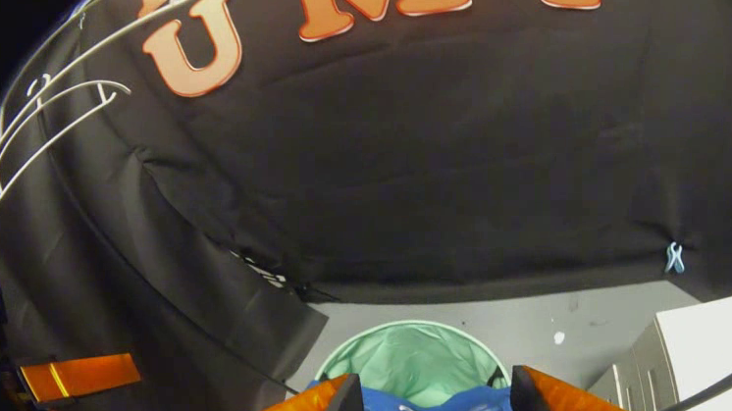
Distance of the small clip at 674,257 from camera < 40 cm?

No

Distance of pixel 680,357 from the lens?

Around 23.4 cm

Estimate the camera's range to pixel 669,240.

Around 82.4 cm

depth check: pixel 215,279 beyond pixel 672,106?

Yes

